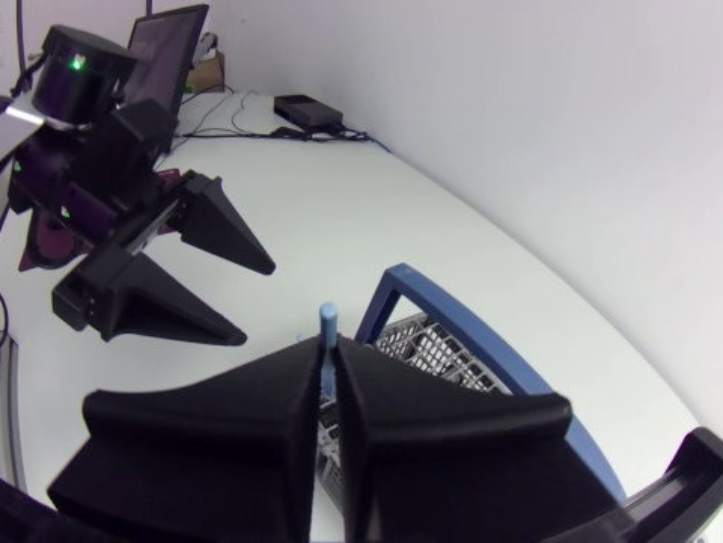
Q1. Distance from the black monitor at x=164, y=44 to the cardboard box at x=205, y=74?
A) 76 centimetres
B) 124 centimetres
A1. B

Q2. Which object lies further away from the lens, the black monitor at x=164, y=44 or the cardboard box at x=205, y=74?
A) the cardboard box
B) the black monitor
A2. A

